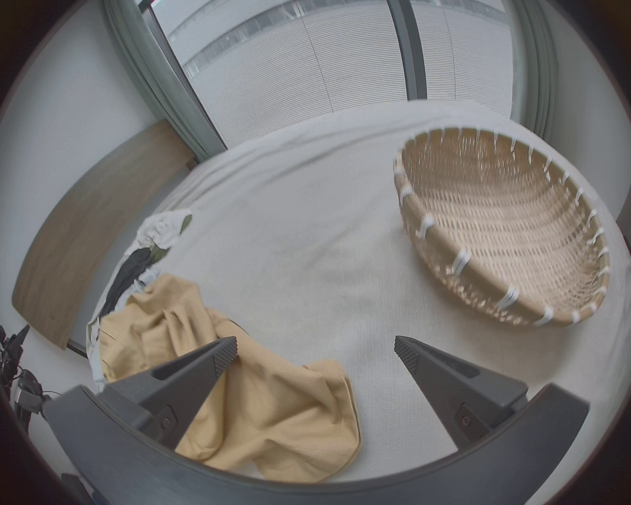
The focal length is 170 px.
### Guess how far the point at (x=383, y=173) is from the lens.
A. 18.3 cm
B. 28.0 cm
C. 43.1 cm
B

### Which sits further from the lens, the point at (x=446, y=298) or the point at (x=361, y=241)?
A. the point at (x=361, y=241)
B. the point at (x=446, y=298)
A

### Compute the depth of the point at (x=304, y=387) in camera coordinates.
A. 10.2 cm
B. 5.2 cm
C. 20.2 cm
A

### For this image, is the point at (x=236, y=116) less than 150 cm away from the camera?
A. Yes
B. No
A

